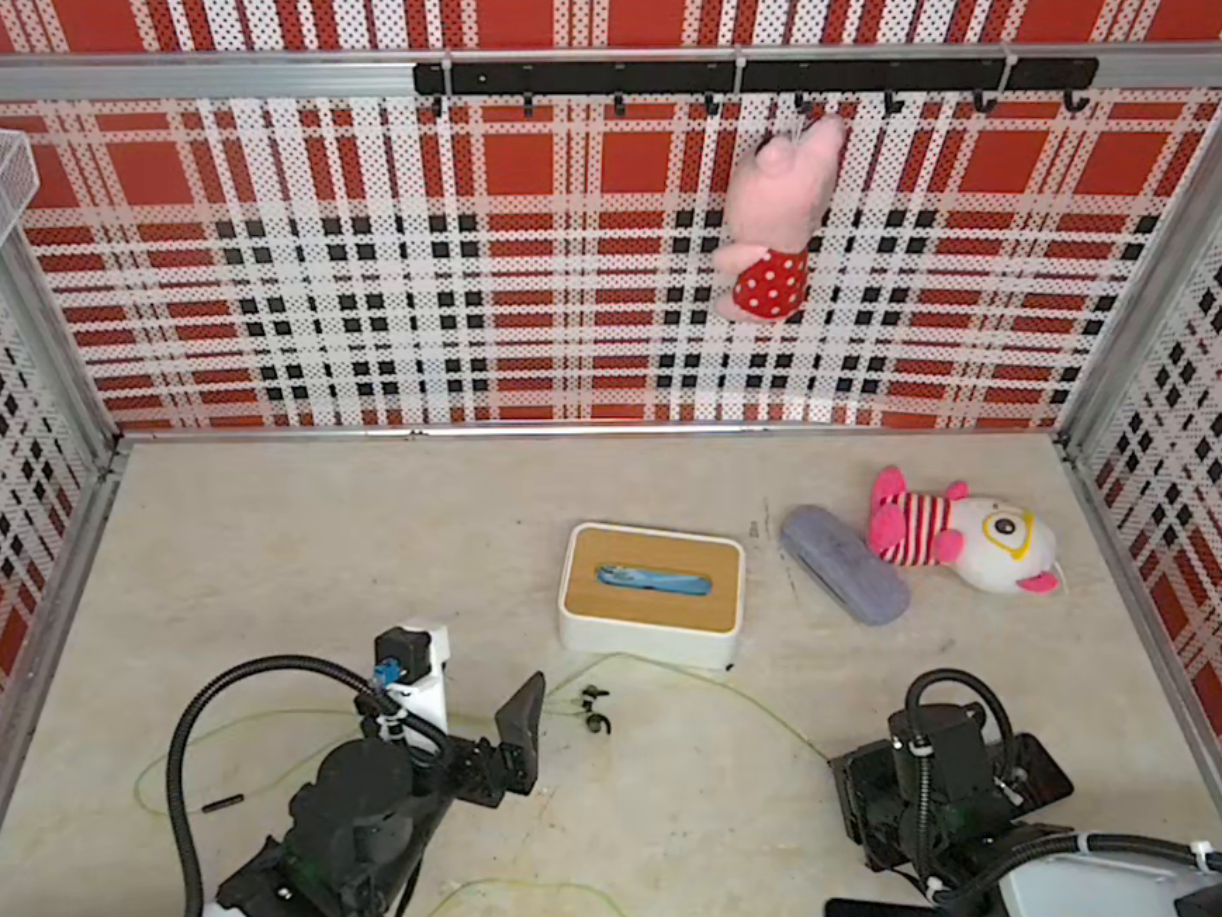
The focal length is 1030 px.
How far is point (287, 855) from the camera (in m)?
0.644
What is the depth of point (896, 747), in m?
0.755
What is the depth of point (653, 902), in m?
0.880
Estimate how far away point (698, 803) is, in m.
0.937
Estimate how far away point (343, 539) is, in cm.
115.2
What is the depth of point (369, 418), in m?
1.276
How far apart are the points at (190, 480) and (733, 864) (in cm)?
74.8
